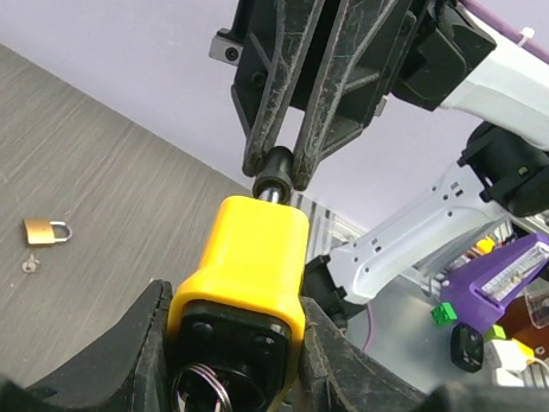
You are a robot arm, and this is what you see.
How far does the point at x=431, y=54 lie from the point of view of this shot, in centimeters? I'd estimate 30.7 cm.
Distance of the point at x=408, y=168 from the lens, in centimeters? Close to 87.6 cm.
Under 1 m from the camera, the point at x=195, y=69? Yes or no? Yes
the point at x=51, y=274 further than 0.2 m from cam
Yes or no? Yes
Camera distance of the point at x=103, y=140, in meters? Roughly 0.787 m from the viewpoint.
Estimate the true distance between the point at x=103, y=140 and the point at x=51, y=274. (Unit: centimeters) Estimated: 26.7 cm.
